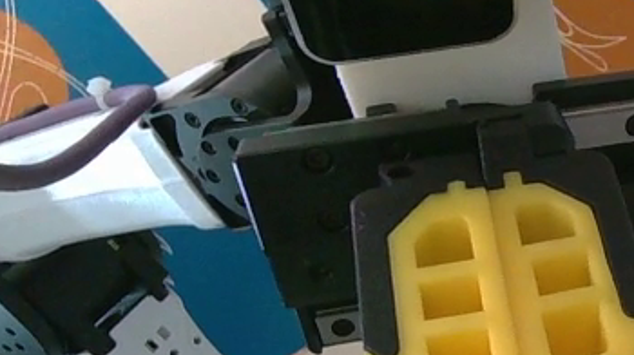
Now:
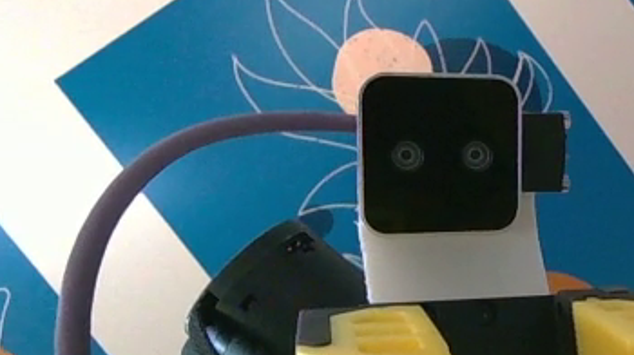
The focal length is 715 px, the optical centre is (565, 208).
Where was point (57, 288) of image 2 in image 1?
out of view
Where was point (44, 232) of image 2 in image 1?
out of view
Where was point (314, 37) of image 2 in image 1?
out of view
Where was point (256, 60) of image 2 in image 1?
out of view
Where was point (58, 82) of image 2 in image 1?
out of view
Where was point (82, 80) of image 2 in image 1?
out of view
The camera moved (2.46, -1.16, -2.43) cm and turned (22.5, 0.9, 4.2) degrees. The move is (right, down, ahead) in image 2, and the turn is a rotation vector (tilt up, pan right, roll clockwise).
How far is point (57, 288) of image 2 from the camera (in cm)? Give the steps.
In image 1: out of view, so can't triangulate
Depth ≈ 69.2 cm
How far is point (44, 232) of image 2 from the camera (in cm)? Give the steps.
In image 1: out of view, so can't triangulate
Depth ≈ 69.0 cm
